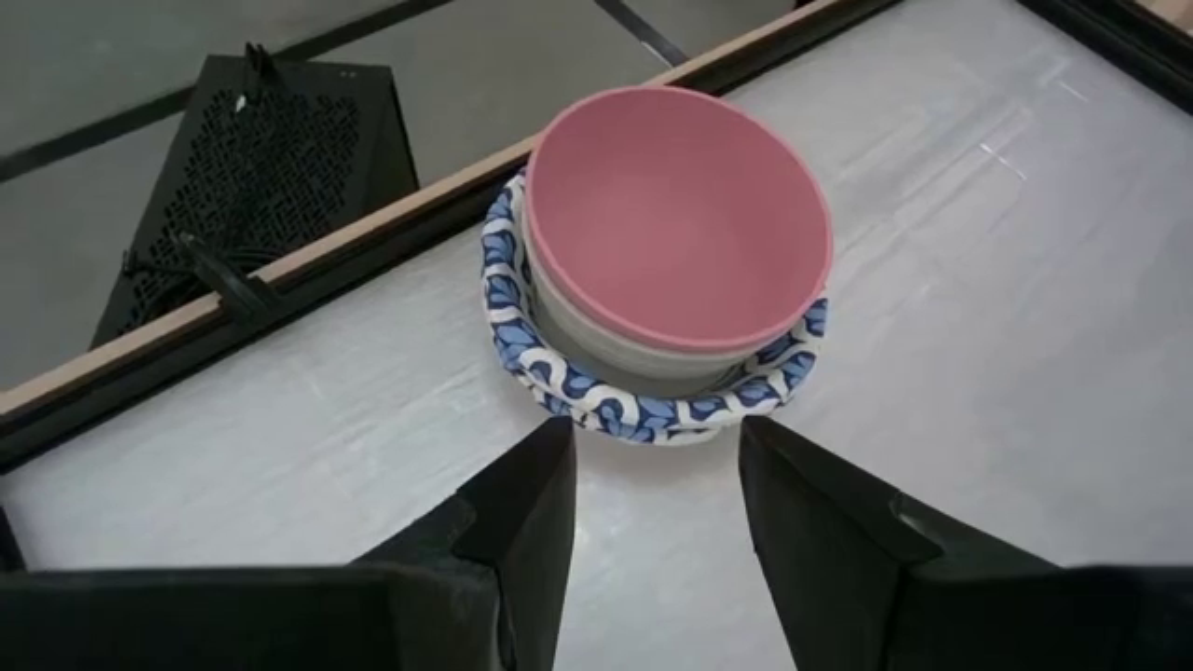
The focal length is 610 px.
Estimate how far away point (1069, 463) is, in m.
0.36
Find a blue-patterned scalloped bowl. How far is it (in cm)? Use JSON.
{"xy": [640, 418], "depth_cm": 27.6}
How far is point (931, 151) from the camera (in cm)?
48.0
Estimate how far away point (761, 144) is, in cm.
31.1
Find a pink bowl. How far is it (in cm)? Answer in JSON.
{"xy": [681, 233], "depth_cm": 31.6}
